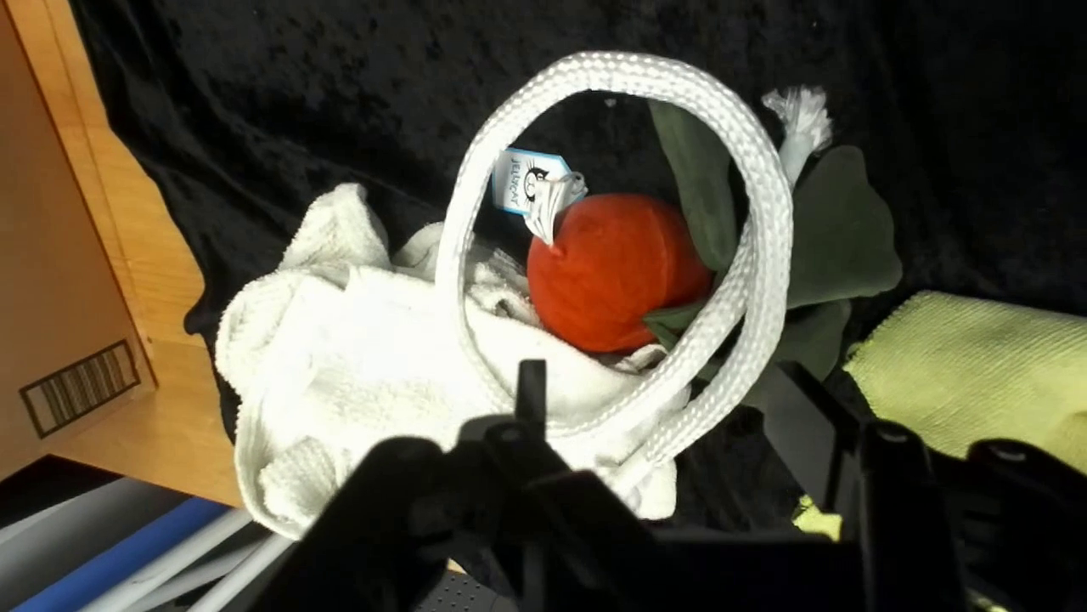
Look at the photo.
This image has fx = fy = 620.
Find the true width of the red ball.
approximately 72 mm

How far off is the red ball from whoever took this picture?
approximately 252 mm

